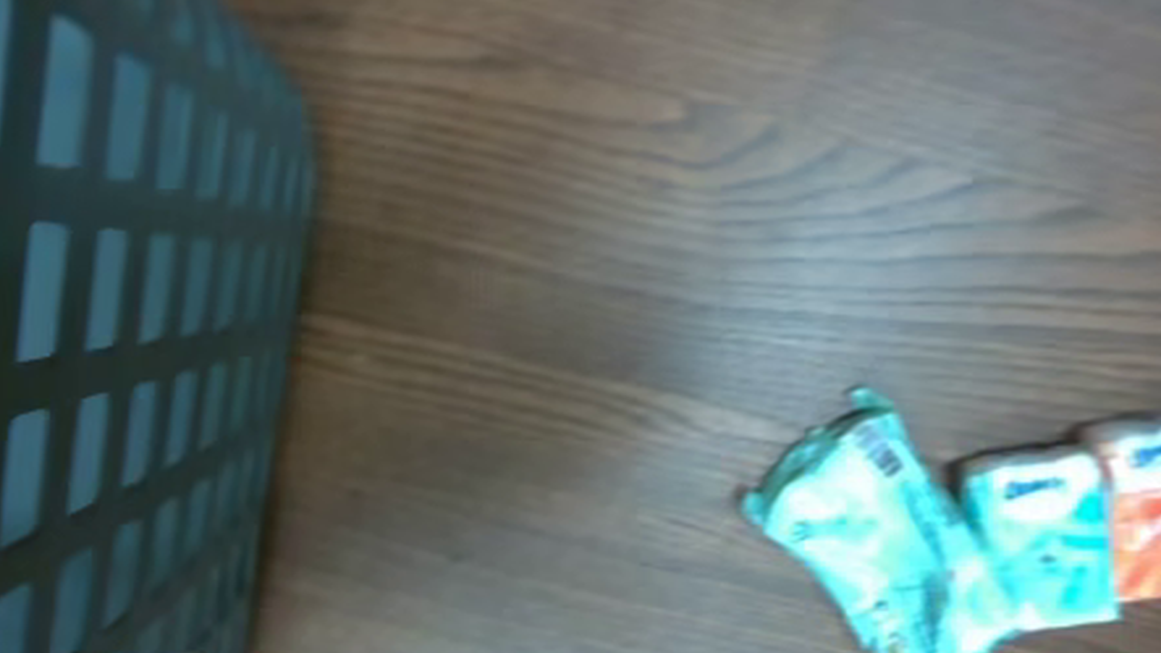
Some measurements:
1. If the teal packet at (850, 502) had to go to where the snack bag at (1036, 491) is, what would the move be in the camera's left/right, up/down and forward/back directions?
Right 0.078 m, up 0.005 m, back 0.003 m
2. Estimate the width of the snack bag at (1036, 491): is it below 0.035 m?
No
